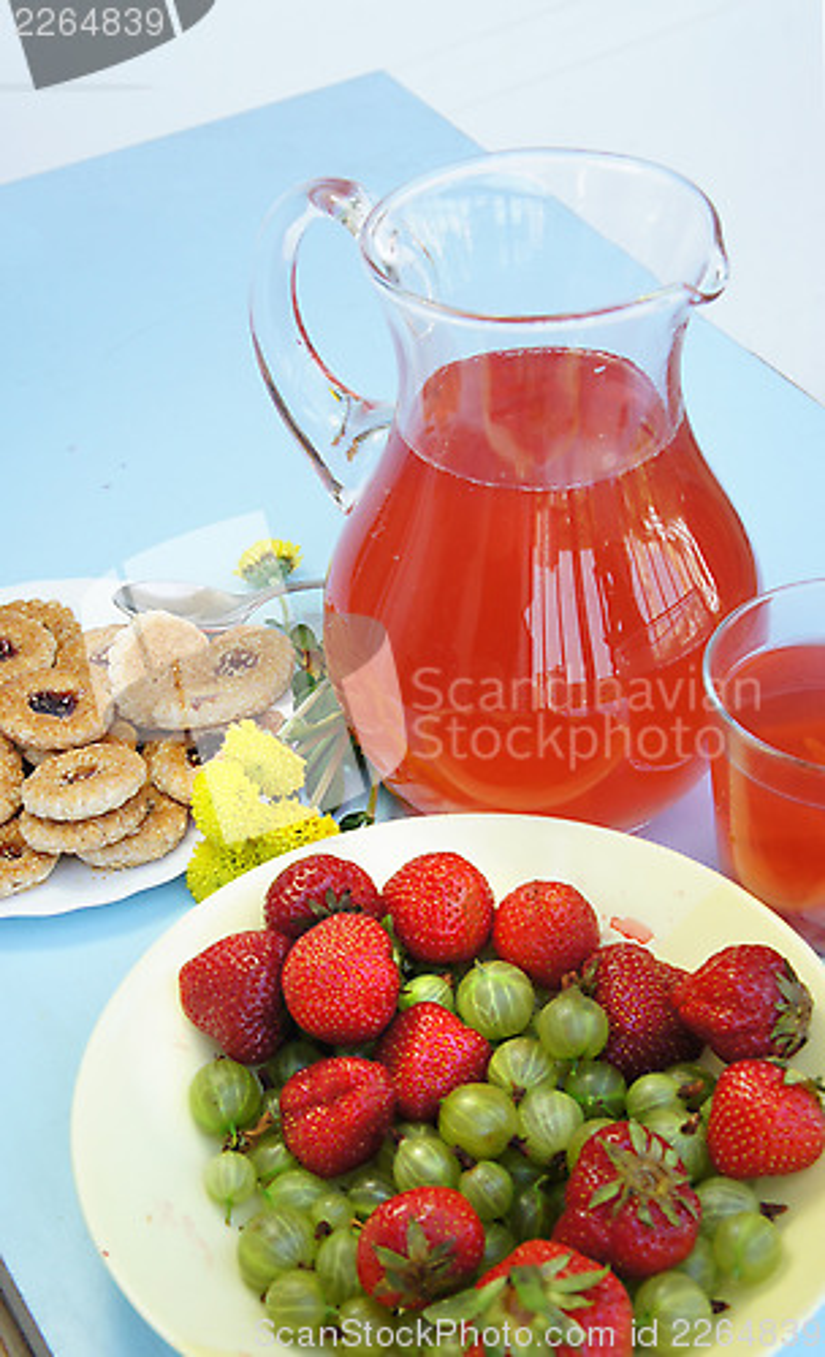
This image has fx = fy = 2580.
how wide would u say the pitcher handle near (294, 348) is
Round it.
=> 2 cm
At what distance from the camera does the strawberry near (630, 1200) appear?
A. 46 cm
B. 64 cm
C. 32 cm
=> B.
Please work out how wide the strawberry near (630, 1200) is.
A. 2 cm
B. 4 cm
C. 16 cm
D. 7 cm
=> B.
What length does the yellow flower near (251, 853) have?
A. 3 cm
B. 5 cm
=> B.
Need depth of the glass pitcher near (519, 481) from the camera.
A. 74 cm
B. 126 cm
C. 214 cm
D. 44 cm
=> A.
